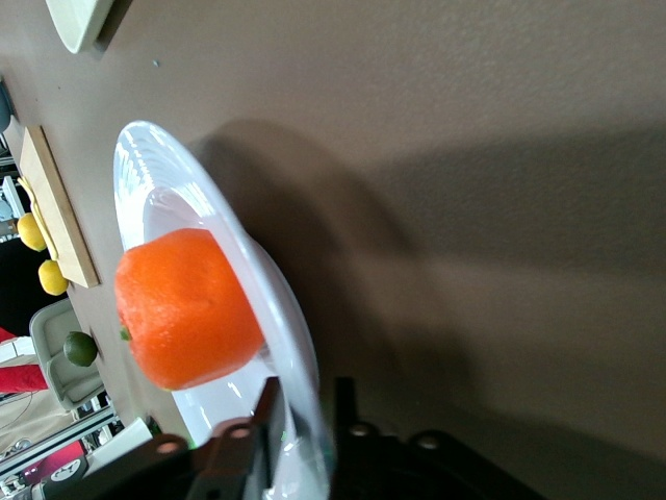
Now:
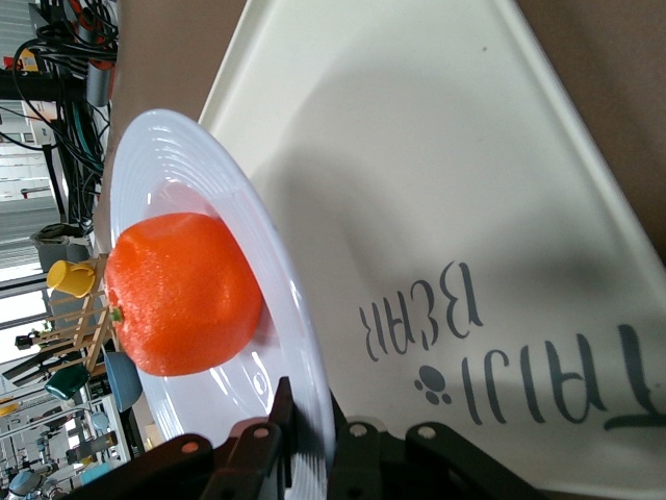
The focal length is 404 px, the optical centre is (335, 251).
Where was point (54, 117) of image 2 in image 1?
out of view
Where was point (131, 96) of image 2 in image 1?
out of view
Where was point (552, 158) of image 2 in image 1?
out of view
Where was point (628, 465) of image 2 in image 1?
out of view
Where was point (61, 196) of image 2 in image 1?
out of view
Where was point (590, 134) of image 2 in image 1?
out of view
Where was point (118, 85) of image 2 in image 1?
out of view
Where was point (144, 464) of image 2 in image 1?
on the gripper
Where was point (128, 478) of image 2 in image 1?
on the gripper
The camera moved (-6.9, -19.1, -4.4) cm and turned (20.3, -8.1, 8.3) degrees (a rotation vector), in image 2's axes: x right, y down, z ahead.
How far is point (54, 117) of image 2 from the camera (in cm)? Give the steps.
Same point in image 1: out of view, so can't triangulate
Estimated depth ≈ 82.5 cm
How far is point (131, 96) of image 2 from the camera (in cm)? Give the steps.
Same point in image 1: out of view, so can't triangulate
Estimated depth ≈ 51.5 cm
